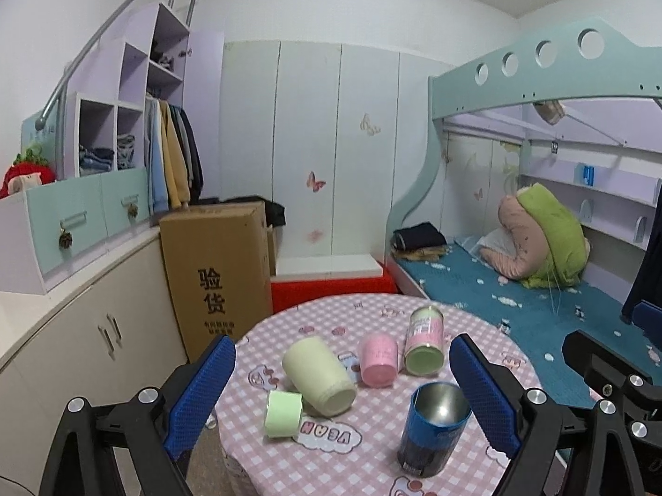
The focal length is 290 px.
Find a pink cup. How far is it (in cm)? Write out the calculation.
Pixel: (378, 366)
Endpoints: (359, 360), (398, 360)
Apparent size = 398 - 359 = 39 px
Physical size ≈ 6.0 cm
Depth = focal length × physical size / apparent size = 290 × 6.0 / 39 = 44.6 cm
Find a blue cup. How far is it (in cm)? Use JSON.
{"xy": [433, 428], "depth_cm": 22.7}
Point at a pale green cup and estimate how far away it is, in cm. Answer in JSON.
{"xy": [318, 381], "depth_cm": 35.4}
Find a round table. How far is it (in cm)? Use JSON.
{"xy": [342, 480], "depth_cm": 26.2}
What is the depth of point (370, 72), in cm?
161.7
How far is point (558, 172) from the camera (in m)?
1.581
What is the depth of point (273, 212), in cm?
161.2
